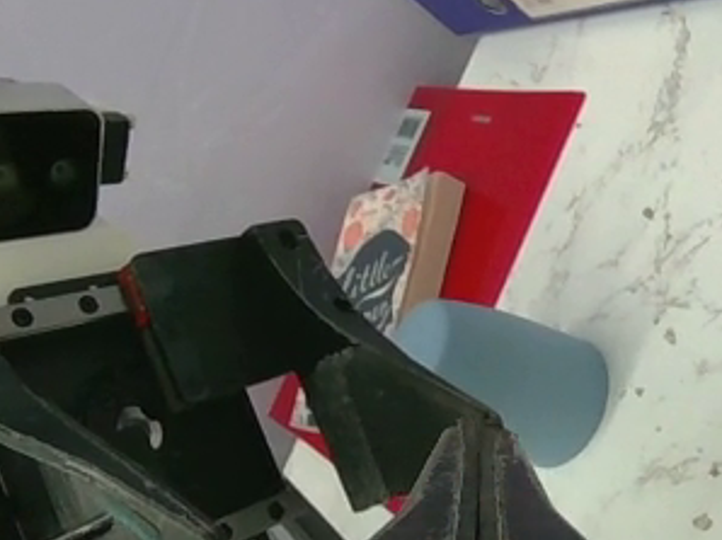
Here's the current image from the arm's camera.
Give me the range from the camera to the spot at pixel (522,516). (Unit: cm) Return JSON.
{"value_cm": 10.1}
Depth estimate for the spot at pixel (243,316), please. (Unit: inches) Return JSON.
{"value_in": 12.4}
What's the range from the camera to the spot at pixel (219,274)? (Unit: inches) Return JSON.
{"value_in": 12.5}
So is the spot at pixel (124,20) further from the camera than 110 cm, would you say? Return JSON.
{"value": false}
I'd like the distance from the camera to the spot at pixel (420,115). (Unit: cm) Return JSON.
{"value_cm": 82.0}
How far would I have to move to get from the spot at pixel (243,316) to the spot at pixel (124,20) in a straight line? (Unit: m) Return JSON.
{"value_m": 0.496}
